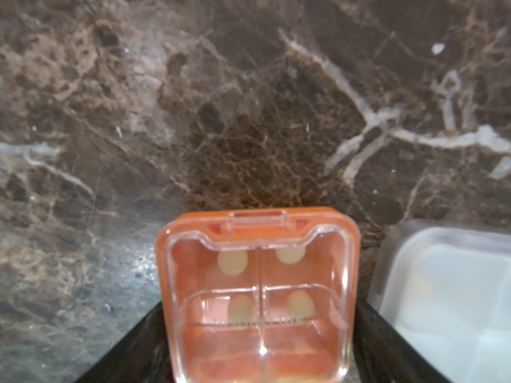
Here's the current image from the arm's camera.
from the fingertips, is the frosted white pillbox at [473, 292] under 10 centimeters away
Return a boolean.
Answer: true
